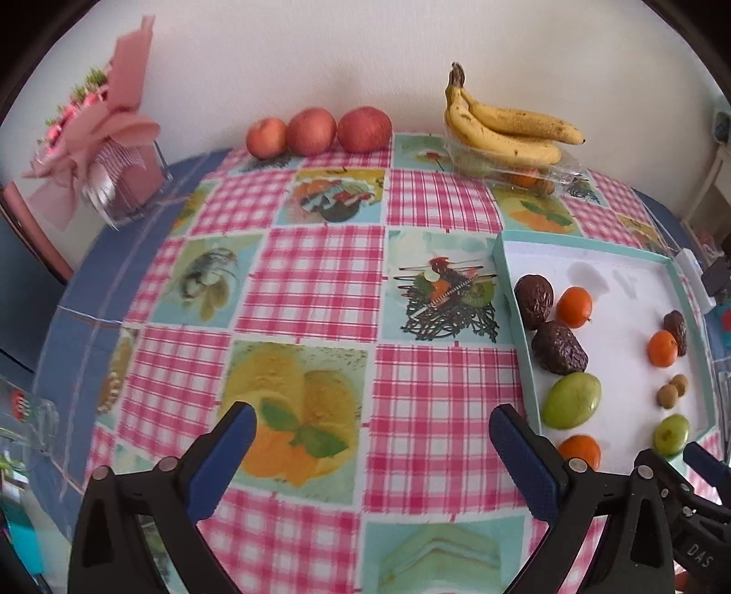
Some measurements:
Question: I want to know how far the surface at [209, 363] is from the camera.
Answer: roughly 21 cm

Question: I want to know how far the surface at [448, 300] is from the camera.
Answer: roughly 23 cm

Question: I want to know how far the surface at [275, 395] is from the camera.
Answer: roughly 19 cm

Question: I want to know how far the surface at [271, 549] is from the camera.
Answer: roughly 14 cm

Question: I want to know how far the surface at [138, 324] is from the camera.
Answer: roughly 23 cm

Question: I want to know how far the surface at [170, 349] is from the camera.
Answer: roughly 21 cm

